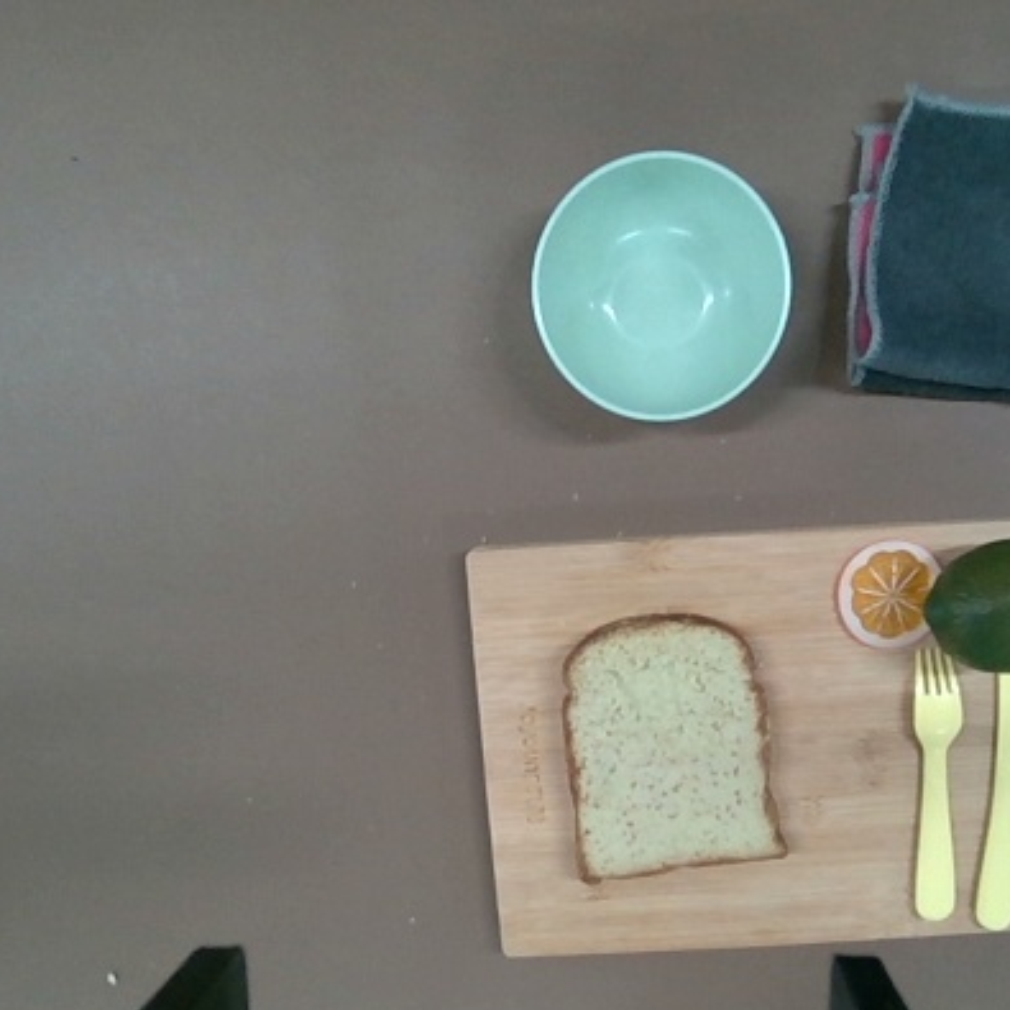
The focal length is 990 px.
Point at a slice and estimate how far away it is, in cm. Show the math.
Position in the image: (673, 745)
Edges: (649, 617), (683, 866)
Apparent span = sqrt((683 - 649)^2 + (866 - 617)^2) = 251 px
Physical span: about 14.4 cm
Depth = focal length * physical span / apparent span = 990 * 14.4 / 251 = 56.8 cm
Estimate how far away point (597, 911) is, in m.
0.566
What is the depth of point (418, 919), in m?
0.584
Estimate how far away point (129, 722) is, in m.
0.562
